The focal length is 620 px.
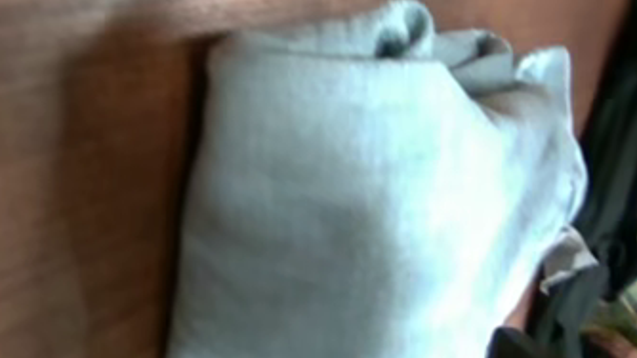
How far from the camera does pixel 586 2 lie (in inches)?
16.63

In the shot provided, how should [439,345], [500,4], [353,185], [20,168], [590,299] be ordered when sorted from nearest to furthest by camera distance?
[20,168] → [353,185] → [439,345] → [500,4] → [590,299]

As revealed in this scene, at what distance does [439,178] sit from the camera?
155 mm

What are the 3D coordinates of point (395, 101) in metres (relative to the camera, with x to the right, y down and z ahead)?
(0.016, -0.017, 0.139)

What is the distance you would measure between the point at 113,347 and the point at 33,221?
44 mm

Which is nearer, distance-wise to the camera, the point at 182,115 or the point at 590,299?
the point at 182,115

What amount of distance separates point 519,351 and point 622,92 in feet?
1.552

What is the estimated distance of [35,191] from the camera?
4.66 inches

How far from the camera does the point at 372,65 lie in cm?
13.4

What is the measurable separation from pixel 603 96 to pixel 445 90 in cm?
40.6

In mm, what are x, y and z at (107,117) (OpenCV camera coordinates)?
(-46, -13, 129)

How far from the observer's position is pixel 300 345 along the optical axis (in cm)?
15.0

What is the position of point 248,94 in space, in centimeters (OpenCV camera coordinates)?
(-1.5, -1.8, 13.1)

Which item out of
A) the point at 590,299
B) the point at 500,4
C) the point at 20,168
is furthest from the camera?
the point at 590,299

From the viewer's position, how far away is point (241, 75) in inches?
5.15

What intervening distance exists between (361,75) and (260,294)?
56 millimetres

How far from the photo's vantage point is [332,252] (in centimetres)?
14.2

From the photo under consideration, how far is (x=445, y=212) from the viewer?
0.526 feet

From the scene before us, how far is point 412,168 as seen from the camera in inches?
5.74

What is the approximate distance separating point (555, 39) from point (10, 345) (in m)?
0.350

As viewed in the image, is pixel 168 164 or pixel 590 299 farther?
pixel 590 299

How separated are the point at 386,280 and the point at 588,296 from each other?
22.04 inches

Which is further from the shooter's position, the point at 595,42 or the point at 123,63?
the point at 595,42
